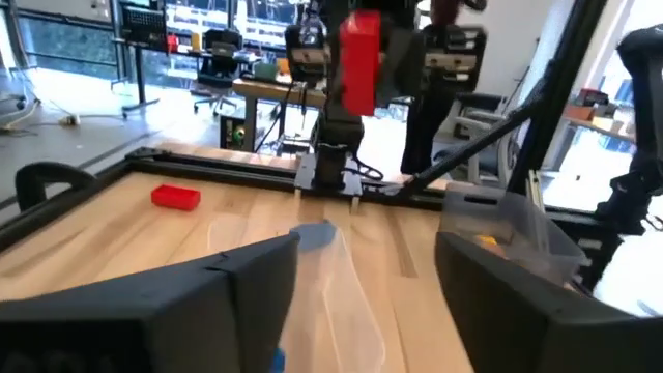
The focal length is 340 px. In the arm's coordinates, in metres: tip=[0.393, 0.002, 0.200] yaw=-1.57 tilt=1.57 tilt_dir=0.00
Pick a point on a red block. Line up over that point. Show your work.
Red block: pixel (357, 57)
Where the gripper would land: below the image
Gap right in the image ≈ -0.004 m
Gap up in the image ≈ 0.166 m
Image right, in the arm's axes = (cos(yaw), sin(yaw)) = (cos(-1.57), sin(-1.57)) = (0.001, -1.000)
Image up, in the arm's axes = (-sin(yaw), cos(yaw)) = (1.000, 0.001)
Move = gap right * image right + gap up * image up = -0.004 * (0.001, -1.000) + 0.166 * (1.000, 0.001) = (0.166, 0.004) m
Goal = tip + move = (0.393, 0.002) + (0.166, 0.004) = (0.559, 0.006) m
Length of the move = sqrt(0.166^2 + 0.004^2) = 0.166 m
Already lined up (within 0.02 m)? 0.166 >= 0.02, so no
